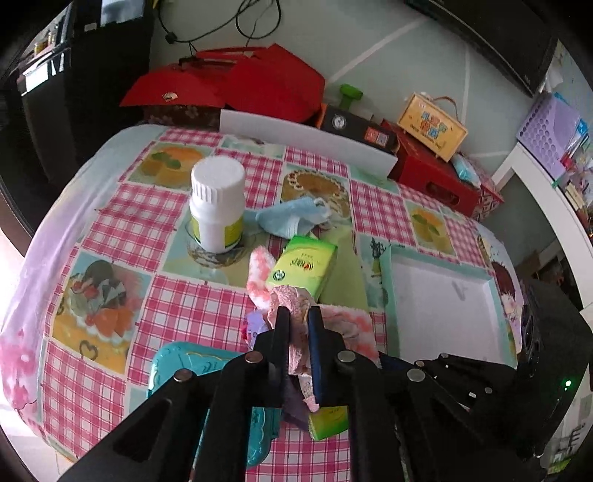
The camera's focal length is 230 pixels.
Given the surface at (215, 195) and the surface at (126, 141), the farther one from the lens is the surface at (126, 141).
Of the surface at (133, 236) and the surface at (450, 330), the more distant from the viewpoint is the surface at (450, 330).
Looking at the surface at (267, 375) and the surface at (172, 97), what sits nearer the lens is the surface at (267, 375).
The 3D distance between the surface at (133, 236) and the surface at (466, 337) comes to 50.0 centimeters.
